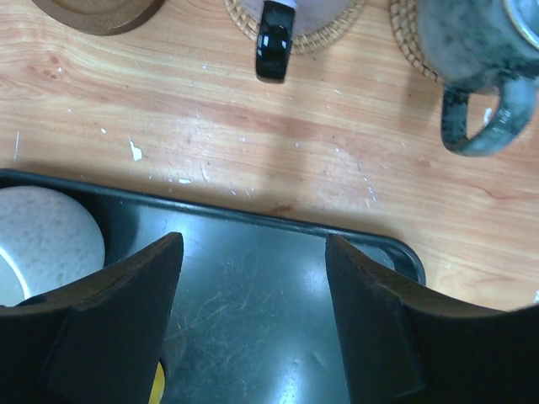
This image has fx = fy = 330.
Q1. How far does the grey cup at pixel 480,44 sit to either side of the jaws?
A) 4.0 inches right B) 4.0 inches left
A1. A

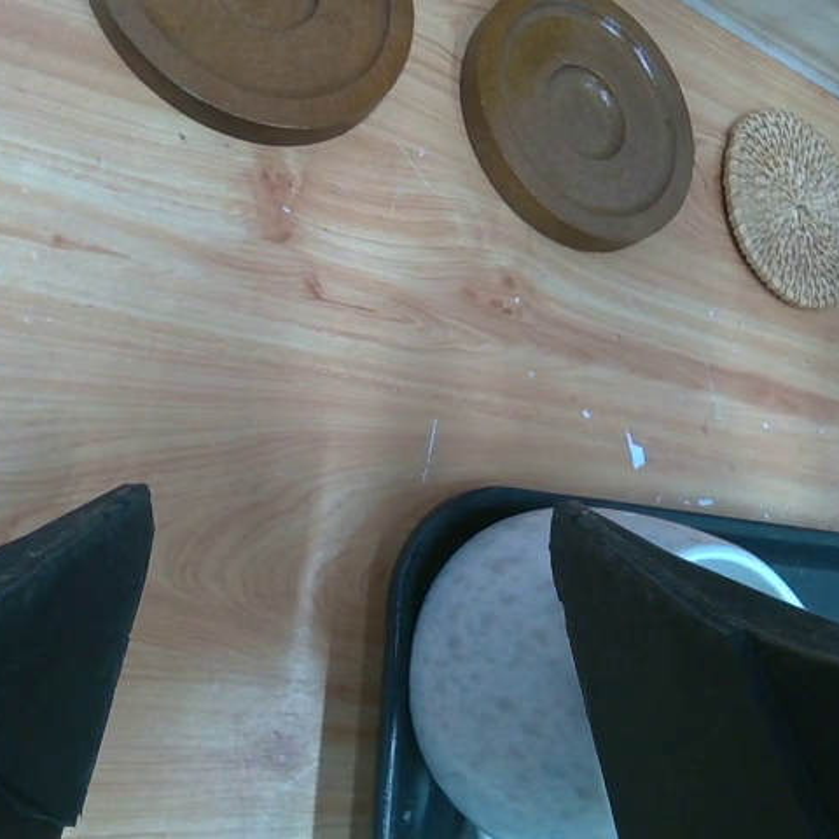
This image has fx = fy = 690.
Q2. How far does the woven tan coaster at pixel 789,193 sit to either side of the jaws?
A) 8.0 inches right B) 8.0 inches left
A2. A

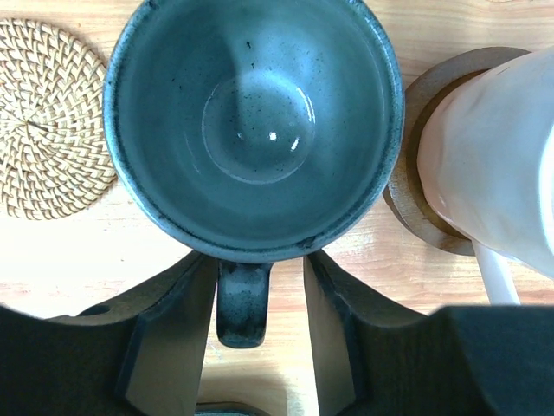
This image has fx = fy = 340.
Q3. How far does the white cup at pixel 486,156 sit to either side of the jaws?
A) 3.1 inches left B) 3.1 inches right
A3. B

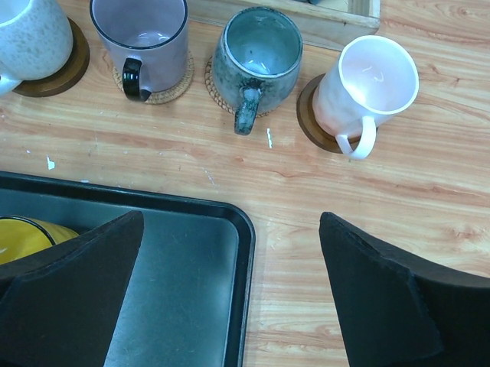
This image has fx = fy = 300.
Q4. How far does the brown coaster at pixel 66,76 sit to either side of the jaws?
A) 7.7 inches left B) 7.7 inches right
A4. A

